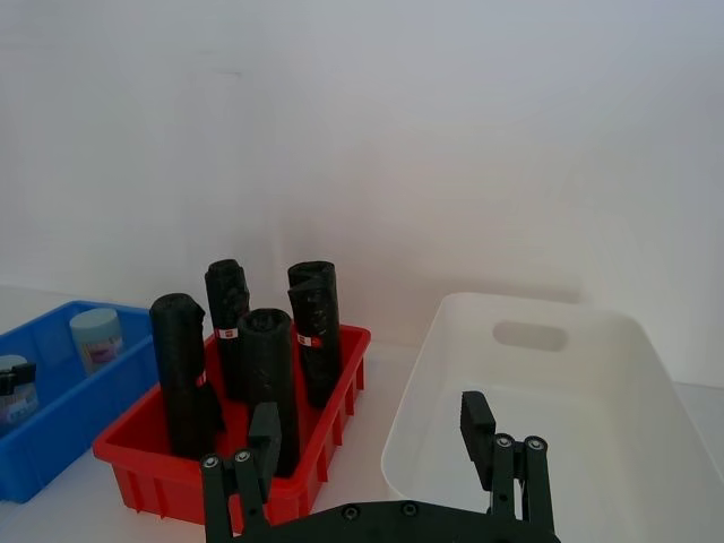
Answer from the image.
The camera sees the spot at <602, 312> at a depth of 45.9 centimetres.
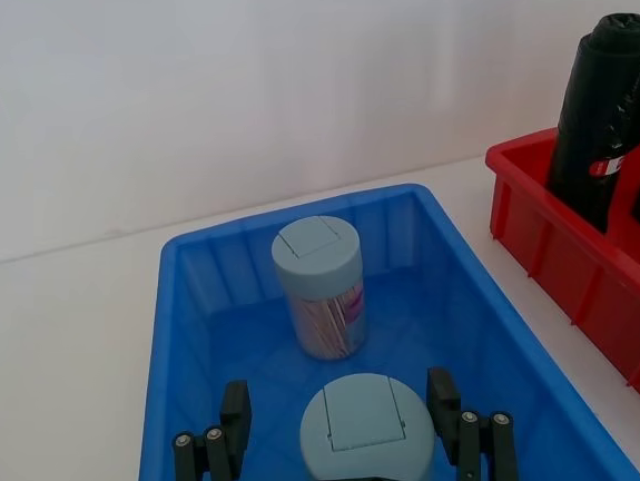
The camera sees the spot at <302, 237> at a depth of 24.2 centimetres.
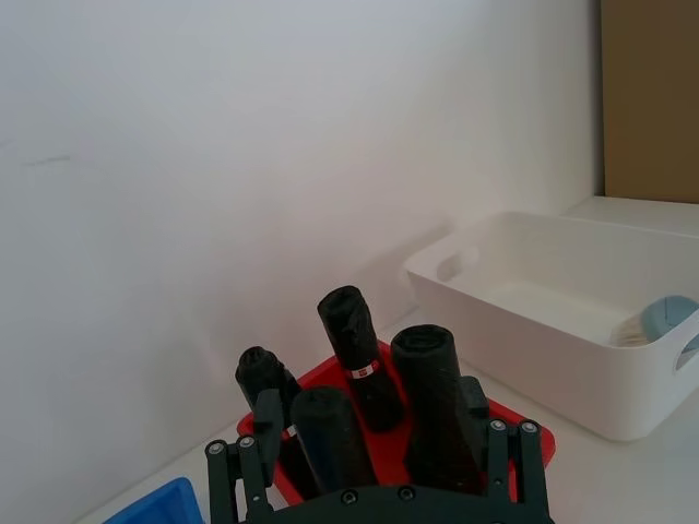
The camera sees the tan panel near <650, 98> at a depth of 71.4 centimetres.
